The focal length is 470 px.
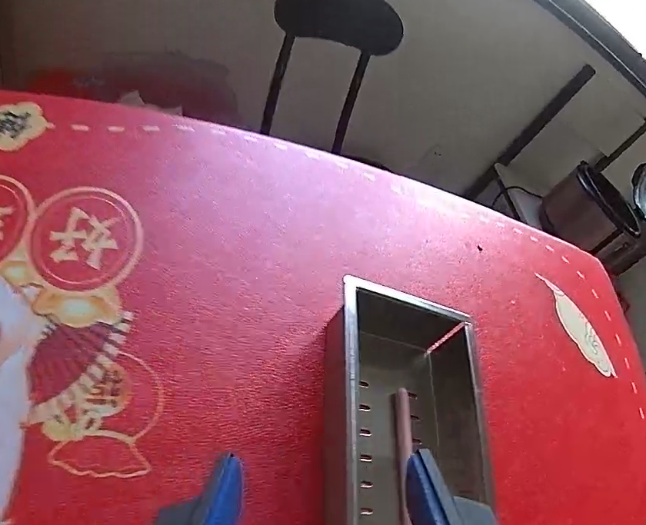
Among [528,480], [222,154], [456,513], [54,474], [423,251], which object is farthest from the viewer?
[423,251]

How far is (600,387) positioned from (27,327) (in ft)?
1.623

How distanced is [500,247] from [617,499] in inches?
10.92

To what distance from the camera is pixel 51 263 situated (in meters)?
0.247

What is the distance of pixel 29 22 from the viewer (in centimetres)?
82.8

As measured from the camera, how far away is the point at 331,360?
27.8cm

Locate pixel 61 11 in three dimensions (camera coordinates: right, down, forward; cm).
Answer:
(-56.8, -59.1, 83.6)

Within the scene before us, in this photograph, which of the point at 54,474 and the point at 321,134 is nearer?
the point at 54,474

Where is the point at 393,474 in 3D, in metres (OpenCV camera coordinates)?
(0.042, 0.125, 0.260)

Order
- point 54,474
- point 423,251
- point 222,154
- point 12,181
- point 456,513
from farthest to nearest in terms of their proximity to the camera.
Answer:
point 423,251
point 222,154
point 12,181
point 54,474
point 456,513

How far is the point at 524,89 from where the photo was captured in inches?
46.39

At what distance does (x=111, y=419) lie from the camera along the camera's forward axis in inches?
8.31

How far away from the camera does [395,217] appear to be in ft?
1.348

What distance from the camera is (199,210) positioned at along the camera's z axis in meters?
0.319

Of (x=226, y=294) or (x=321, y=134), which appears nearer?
(x=226, y=294)

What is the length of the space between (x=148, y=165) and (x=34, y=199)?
0.088 metres

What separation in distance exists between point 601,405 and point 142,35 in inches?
43.21

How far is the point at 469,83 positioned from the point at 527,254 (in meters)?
0.841

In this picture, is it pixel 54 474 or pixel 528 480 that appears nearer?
pixel 54 474

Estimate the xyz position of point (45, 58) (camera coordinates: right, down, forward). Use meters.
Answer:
(-0.642, -0.515, 0.914)

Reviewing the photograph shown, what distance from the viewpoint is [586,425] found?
37.2cm

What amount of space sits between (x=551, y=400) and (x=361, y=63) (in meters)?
0.696

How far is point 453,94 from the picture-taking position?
1.189 metres
